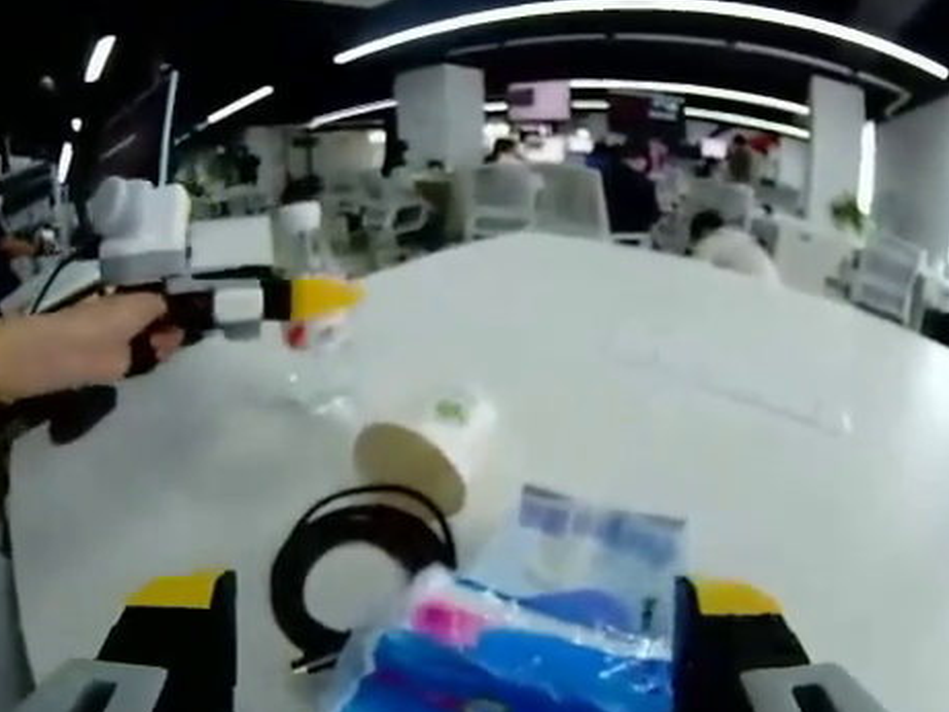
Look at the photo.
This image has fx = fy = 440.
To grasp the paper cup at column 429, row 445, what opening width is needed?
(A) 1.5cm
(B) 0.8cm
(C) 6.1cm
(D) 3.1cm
(C) 6.1cm
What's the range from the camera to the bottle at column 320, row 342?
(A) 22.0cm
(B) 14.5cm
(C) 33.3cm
(C) 33.3cm
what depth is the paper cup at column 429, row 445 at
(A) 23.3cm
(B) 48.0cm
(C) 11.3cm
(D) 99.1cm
(A) 23.3cm
